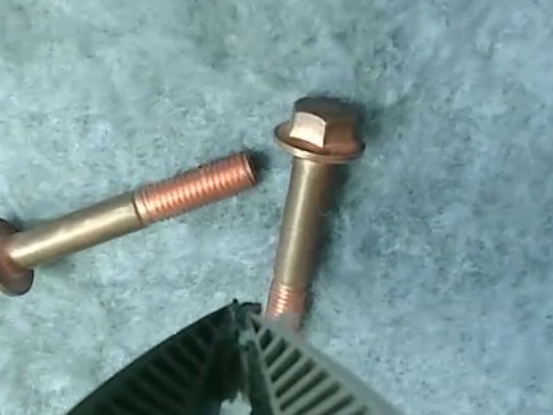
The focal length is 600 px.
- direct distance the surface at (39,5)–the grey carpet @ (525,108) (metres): 0.111
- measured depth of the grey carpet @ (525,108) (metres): 0.139
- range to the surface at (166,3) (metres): 0.131
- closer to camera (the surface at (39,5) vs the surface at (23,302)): surface at (39,5)
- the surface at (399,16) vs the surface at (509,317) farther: surface at (509,317)
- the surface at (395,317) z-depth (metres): 0.163
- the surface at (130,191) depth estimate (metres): 0.145
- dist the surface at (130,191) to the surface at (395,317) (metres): 0.078
